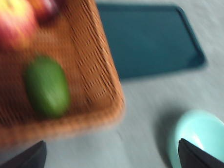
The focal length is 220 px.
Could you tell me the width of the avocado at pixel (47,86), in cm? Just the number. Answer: 5.0
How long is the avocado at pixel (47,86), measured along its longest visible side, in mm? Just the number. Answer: 82
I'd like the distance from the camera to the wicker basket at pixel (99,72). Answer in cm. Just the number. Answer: 32.1
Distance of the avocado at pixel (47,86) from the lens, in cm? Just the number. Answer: 27.0
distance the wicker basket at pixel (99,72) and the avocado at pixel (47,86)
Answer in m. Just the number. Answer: 0.082
